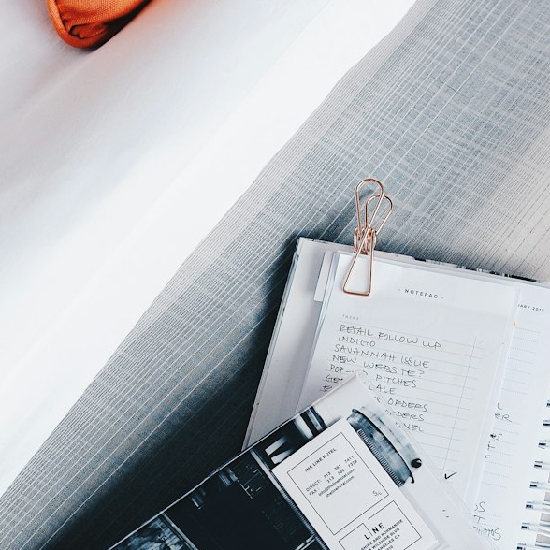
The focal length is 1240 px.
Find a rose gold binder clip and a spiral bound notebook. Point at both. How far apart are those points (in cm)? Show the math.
Rose gold binder clip: pixel (368, 230), depth: about 72.2 cm
Spiral bound notebook: pixel (452, 382), depth: about 71.4 cm
Gap in the image plane: about 10.1 cm
Depth gap = 72.2 - 71.4 = 0.8 cm
Total distance = sqrt(gap in the image plane^2 + depth gap^2) = sqrt(10.1^2 + 0.8^2) = 10.1 cm
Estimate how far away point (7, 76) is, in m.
0.729
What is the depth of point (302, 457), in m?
0.685
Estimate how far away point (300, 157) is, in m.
0.745
